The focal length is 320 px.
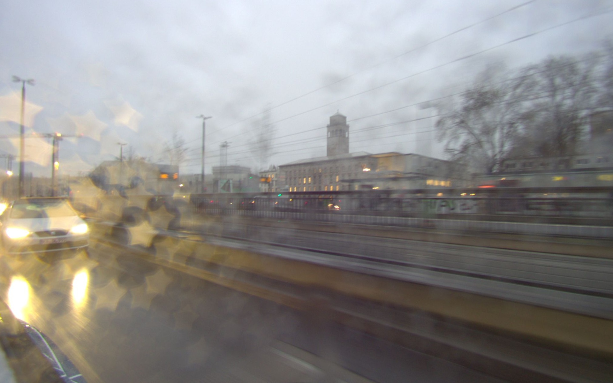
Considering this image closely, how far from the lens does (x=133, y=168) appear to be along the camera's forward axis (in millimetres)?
30774

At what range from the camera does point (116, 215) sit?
37.0 ft

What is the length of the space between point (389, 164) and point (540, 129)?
20218 mm

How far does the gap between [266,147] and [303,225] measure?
568cm

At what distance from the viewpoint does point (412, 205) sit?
25.1m

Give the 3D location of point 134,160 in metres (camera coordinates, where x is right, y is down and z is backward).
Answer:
(-16.13, -2.79, -30.68)

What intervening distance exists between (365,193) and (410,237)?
63.7 ft

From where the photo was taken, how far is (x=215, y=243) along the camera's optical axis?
17146mm

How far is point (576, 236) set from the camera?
7119mm

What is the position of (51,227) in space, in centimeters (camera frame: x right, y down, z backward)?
(-684, 98, -872)

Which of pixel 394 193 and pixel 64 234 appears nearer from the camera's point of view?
pixel 64 234

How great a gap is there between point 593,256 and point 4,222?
1413 cm

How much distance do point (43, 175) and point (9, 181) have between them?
2.29ft

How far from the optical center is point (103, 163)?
123ft

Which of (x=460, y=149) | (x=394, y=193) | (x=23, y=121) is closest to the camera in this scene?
(x=394, y=193)

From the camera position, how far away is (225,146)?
2195 cm

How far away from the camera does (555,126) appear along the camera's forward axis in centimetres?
3748

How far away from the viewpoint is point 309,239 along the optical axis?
1230 cm

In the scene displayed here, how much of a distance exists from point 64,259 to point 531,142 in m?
40.8

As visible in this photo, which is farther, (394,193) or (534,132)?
(534,132)

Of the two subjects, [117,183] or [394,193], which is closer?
[394,193]

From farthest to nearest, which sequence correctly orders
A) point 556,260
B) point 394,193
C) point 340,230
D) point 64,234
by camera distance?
point 394,193, point 340,230, point 64,234, point 556,260

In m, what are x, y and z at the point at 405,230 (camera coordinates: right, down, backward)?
(3.22, 1.21, -9.86)
